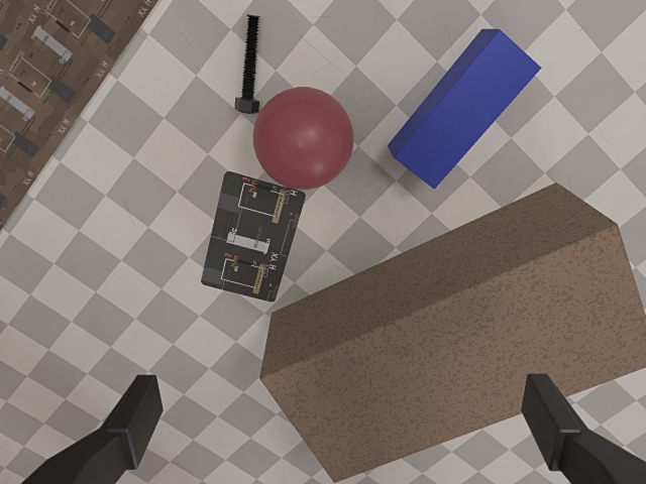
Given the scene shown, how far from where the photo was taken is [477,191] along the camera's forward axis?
12.65 inches

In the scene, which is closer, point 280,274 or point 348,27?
point 348,27

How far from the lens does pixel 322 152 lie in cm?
25.6

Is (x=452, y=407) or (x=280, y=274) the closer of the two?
(x=452, y=407)

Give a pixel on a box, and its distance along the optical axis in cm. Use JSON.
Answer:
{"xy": [456, 333], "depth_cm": 27.7}

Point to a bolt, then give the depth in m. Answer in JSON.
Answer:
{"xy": [249, 70], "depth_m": 0.283}

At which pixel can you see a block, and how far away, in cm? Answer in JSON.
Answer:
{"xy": [462, 106], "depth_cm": 26.9}

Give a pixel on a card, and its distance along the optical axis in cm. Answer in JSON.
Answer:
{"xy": [251, 236], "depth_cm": 33.4}

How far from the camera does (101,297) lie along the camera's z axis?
0.355 meters

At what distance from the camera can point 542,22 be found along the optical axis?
28.1 centimetres

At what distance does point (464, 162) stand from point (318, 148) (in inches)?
4.31

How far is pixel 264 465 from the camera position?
1.377ft

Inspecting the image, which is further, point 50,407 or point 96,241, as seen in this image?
point 50,407

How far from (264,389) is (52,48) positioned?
1015 millimetres

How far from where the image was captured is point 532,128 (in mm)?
305

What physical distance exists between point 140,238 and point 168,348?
90 mm

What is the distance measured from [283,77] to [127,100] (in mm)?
95

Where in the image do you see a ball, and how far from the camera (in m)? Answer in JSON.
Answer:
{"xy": [303, 138], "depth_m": 0.252}

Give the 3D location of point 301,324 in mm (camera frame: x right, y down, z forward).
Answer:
(-14, 53, 322)

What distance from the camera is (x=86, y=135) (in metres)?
0.308

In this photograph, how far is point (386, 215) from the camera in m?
0.328

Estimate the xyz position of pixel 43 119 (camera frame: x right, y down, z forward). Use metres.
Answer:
(-0.634, -0.279, 1.127)
